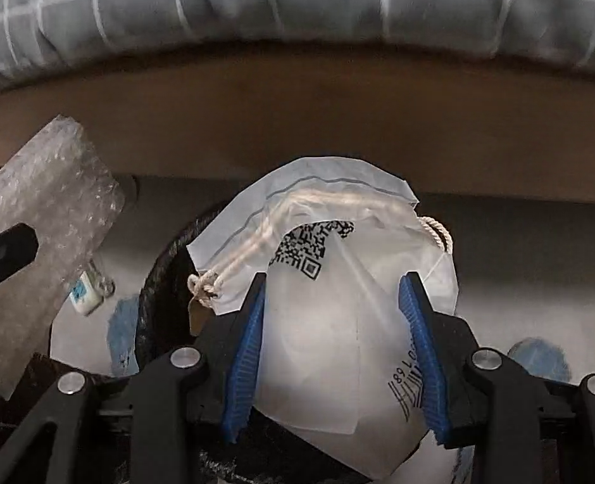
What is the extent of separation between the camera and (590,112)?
18.0cm

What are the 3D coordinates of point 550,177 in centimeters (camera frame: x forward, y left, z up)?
(26.7, -20.5, 4.8)

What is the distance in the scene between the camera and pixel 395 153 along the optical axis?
278mm

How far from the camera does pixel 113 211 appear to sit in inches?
7.66

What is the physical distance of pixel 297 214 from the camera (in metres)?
0.119

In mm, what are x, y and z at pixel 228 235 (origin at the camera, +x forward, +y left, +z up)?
(125, 22, 2)

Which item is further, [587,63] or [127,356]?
[127,356]

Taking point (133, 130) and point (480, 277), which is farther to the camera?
point (480, 277)

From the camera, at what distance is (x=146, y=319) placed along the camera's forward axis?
0.351 m

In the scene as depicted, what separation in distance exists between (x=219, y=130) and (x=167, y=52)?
8.0cm

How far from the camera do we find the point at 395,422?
0.090 metres

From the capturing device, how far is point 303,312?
0.321ft

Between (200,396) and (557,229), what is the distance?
61.6cm

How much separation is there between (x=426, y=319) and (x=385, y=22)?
11.8 centimetres

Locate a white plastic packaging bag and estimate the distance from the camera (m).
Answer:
[330,315], 0.097 m

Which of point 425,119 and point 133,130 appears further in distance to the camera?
point 133,130

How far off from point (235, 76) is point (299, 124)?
6.1cm

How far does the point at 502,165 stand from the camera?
26.5cm
